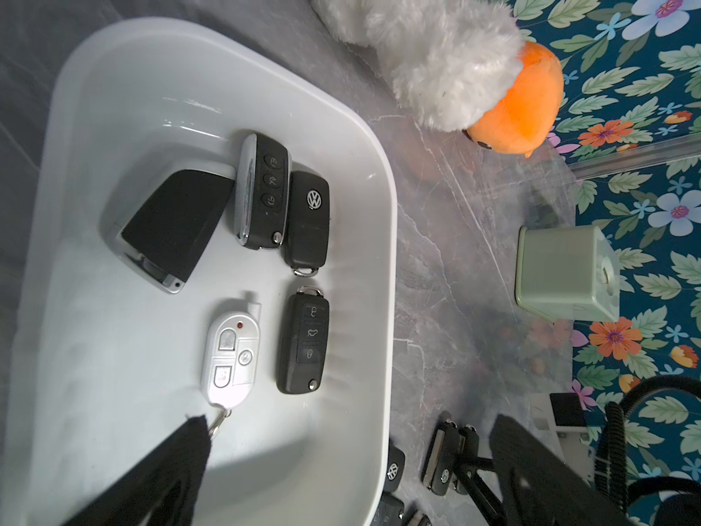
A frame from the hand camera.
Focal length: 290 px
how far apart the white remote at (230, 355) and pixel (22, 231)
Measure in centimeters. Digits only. 10.9
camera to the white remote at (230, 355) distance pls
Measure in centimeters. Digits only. 17.8
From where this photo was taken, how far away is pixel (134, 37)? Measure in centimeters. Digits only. 11.0
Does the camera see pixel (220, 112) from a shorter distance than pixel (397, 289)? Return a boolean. true
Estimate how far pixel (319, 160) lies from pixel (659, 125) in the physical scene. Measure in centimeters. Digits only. 78.3
